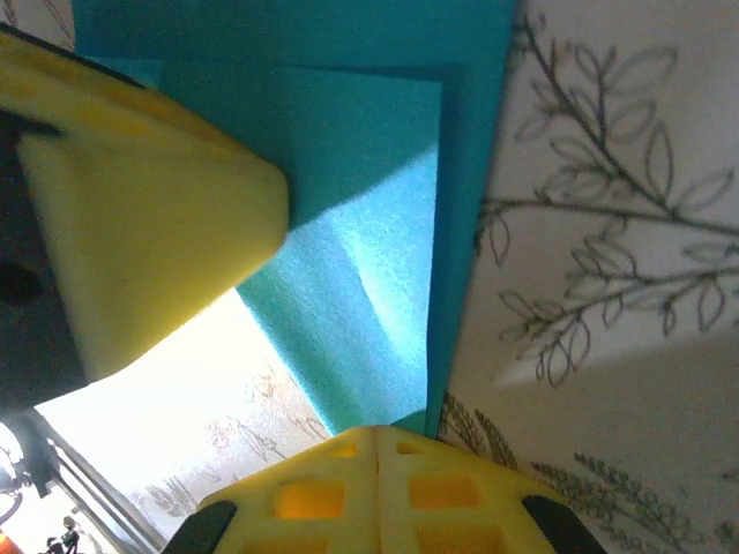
Report the depth value at the point at x=644, y=417. Answer in a sentence. The point at x=644, y=417 has a depth from the camera of 2.4 in.
Report the depth value at the point at x=273, y=293. Answer in a sentence. The point at x=273, y=293 has a depth from the camera of 3.7 in.
Report the depth value at the point at x=79, y=488. Answer in a sentence. The point at x=79, y=488 has a depth from the camera of 10.9 in.
Report the depth value at the point at x=289, y=418. Answer in a sentence. The point at x=289, y=418 has a depth from the camera of 4.3 in.
Report the depth value at the point at x=29, y=201. Answer in a sentence. The point at x=29, y=201 has a depth from the camera of 1.9 in.
Report the depth value at the point at x=174, y=496. Answer in a sentence. The point at x=174, y=496 has a depth from the camera of 7.1 in.
At what distance from the camera does the point at x=284, y=36 appear? Answer in a sentence. The z-distance from the camera to the point at x=284, y=36 is 2.7 in.
how far is the point at x=644, y=417 from the point at x=289, y=418 in real life
Answer in a sentence. Taking depth into account, the point at x=289, y=418 and the point at x=644, y=417 are 3.1 in apart.
